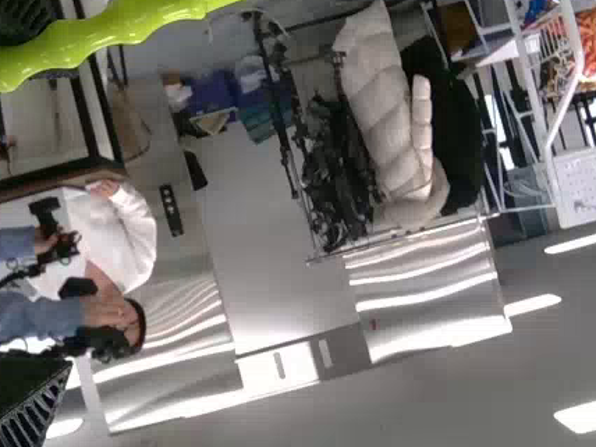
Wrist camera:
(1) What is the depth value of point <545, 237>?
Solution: Along the camera's viewing axis, point <545, 237> is 8.48 m out.
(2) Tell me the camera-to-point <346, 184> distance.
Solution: Relative to the camera, point <346, 184> sits at a depth of 3.24 m.
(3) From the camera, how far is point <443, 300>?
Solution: Point <443, 300> is at a depth of 3.87 m.
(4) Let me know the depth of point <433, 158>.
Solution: From where the picture was taken, point <433, 158> is about 3.34 m away.
